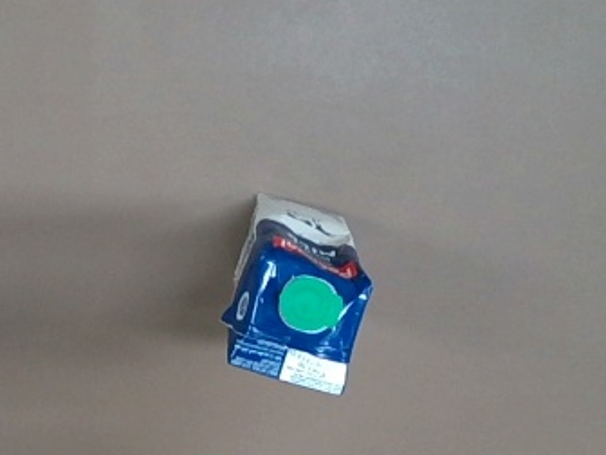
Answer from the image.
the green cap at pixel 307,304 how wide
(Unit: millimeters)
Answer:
37 mm
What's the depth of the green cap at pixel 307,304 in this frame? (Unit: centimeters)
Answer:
39.8 cm
